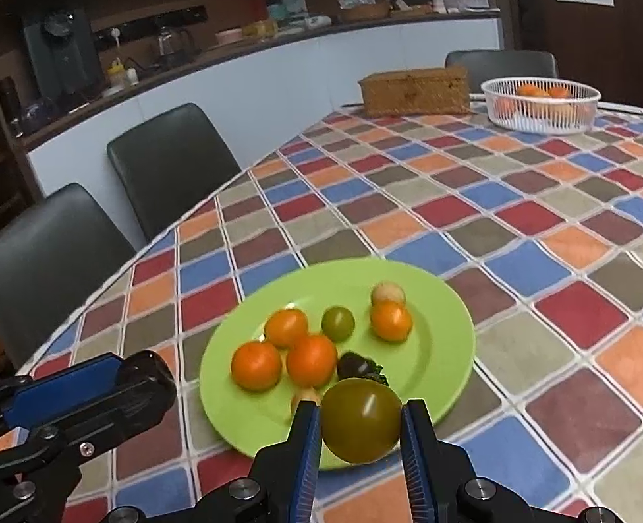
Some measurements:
Input: For this image, is the spot at [77, 374] less than 19 centimetres away from the camera?
Output: yep
Input: For this image, is the spot at [517, 46] less than 100 centimetres away from the camera?
Output: nope
Input: For this image, is the spot at [229, 51] less than 59 centimetres away from the camera?
Output: nope
Input: For this image, is the spot at [187, 450] less than 60 centimetres away from the camera?
Output: yep
Input: For this image, is the spot at [431, 44] less than 70 centimetres away from the camera?
Output: nope
